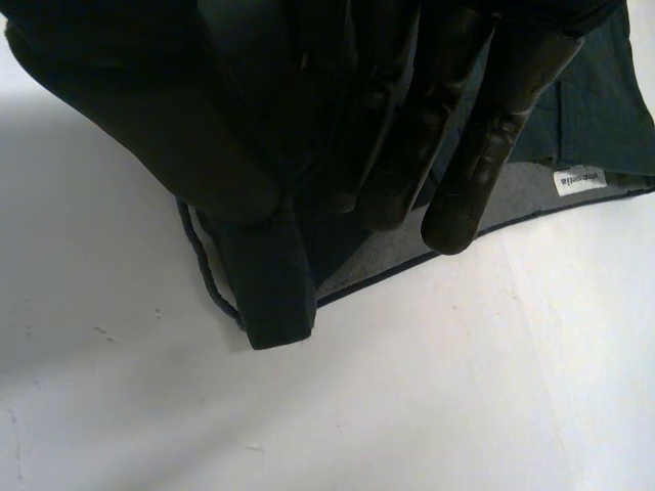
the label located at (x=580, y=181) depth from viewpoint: 11.3 in.
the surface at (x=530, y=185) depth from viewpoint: 10.0 in.
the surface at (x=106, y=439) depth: 4.6 in.
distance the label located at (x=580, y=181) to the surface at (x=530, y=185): 2.5 in.
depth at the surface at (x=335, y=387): 6.3 in.
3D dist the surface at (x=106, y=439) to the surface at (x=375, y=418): 3.9 in.
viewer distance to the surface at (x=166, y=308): 5.2 in.
